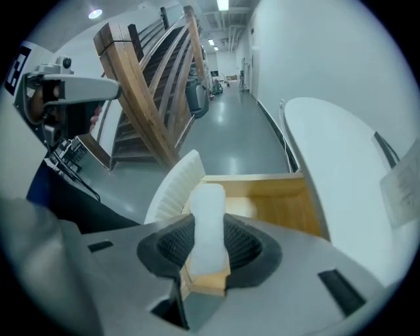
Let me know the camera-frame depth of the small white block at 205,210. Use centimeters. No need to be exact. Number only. 11
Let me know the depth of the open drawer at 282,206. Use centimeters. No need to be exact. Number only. 24
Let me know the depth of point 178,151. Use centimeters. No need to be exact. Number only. 128
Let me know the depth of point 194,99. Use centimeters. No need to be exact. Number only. 153
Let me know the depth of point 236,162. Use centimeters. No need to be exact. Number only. 105
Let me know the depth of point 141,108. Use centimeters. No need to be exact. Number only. 49
